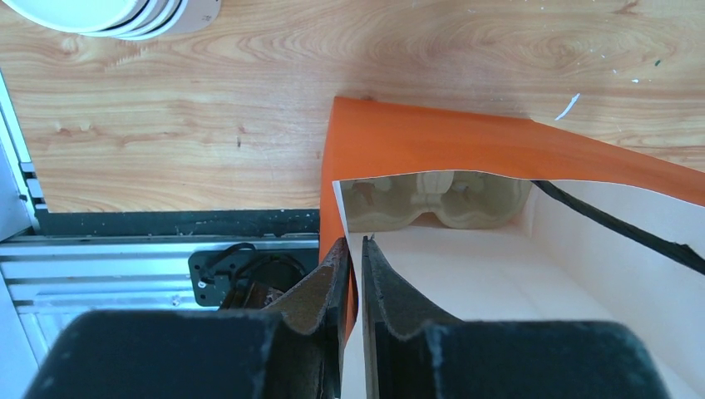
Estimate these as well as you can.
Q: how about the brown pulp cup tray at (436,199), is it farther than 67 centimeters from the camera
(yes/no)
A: no
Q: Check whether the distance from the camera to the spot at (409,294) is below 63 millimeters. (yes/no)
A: no
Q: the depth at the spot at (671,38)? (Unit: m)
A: 0.354 meters
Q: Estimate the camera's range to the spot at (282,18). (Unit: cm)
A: 33.1 centimeters
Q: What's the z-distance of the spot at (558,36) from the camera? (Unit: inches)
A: 13.7 inches
